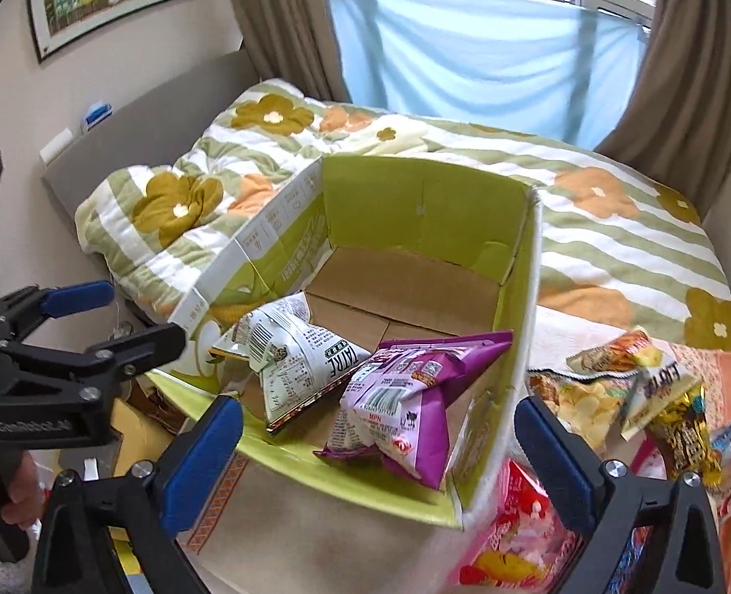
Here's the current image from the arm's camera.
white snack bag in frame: true
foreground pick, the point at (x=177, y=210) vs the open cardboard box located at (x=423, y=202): the open cardboard box located at (x=423, y=202)
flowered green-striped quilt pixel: (x=612, y=223)
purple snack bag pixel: (x=408, y=396)
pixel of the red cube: not in this picture
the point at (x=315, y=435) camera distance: 25.6 cm
